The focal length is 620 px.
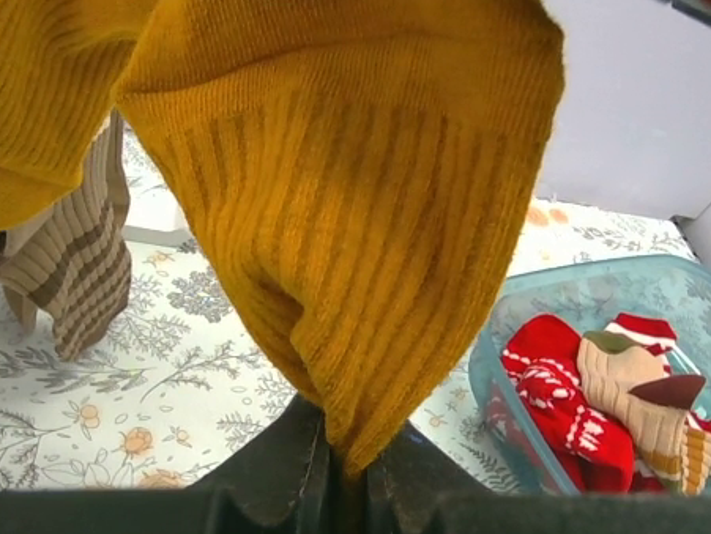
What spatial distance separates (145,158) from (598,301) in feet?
1.619

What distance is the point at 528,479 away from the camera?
1.588 feet

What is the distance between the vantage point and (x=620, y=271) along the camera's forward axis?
0.635 metres

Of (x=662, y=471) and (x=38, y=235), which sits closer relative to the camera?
(x=38, y=235)

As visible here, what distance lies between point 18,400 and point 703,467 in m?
0.524

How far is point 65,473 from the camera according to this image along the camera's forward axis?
0.381 meters

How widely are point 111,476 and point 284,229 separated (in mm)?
358

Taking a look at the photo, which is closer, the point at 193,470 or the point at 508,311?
the point at 193,470

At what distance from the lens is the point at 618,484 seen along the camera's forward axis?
429mm

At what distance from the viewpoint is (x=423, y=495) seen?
73 millimetres

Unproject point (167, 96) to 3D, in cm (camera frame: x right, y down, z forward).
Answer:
(-3.0, -2.7, 10.2)

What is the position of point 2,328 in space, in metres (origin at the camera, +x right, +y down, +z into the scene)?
(-0.249, 0.043, 0.430)

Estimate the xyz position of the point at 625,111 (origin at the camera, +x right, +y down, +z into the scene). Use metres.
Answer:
(0.308, -0.178, 0.717)

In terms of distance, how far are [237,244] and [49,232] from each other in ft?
0.818

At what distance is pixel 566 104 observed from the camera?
27.49 inches

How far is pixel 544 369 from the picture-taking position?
504 millimetres

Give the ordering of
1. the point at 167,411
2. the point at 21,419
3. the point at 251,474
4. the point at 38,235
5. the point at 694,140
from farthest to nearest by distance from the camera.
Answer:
the point at 694,140 > the point at 167,411 > the point at 21,419 > the point at 38,235 > the point at 251,474

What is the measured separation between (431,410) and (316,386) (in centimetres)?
43.3

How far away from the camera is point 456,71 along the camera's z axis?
3.53 inches

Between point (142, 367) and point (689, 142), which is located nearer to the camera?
point (142, 367)

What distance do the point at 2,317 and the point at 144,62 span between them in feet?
1.326

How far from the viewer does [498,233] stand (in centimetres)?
8.8

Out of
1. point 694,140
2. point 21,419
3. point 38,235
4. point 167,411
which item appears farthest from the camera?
point 694,140
